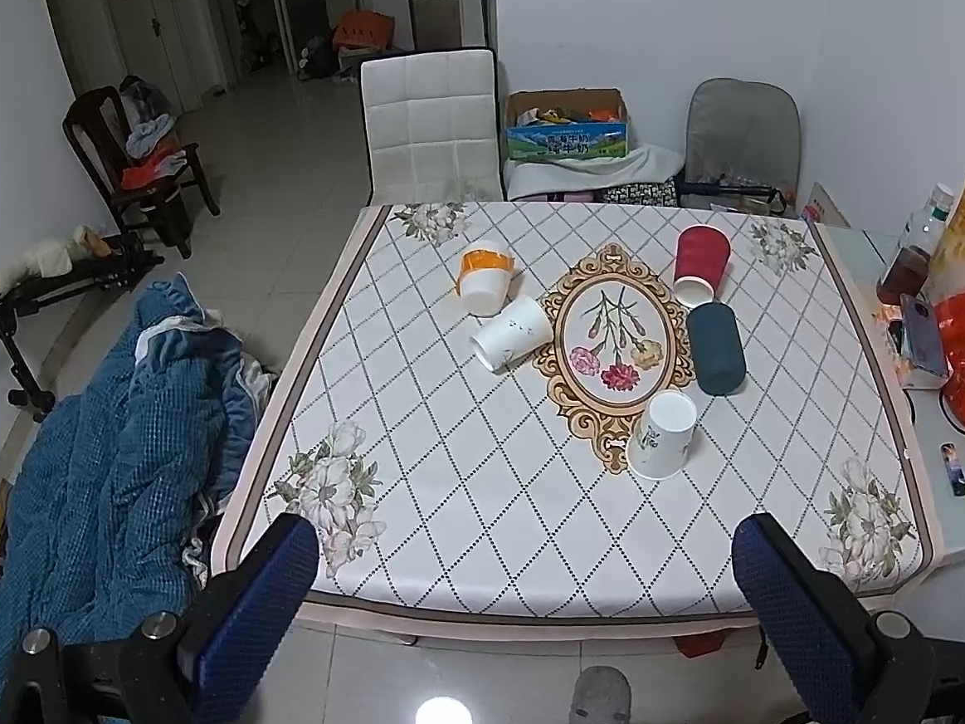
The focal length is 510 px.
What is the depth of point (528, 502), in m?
0.547
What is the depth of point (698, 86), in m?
1.352
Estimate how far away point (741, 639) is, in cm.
105.9
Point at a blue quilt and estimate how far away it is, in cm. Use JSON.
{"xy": [101, 513], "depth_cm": 79.0}
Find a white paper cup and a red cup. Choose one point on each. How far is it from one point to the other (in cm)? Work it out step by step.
White paper cup: at (484, 277), depth ≈ 69.2 cm
Red cup: at (705, 251), depth ≈ 71.6 cm
Gap across the image ≈ 33.1 cm
Depth gap = 71.6 − 69.2 = 2.4 cm
Straight-line distance = √(gap across the image² + depth gap²) = √(33.1² + 2.4²) = 33.2 cm
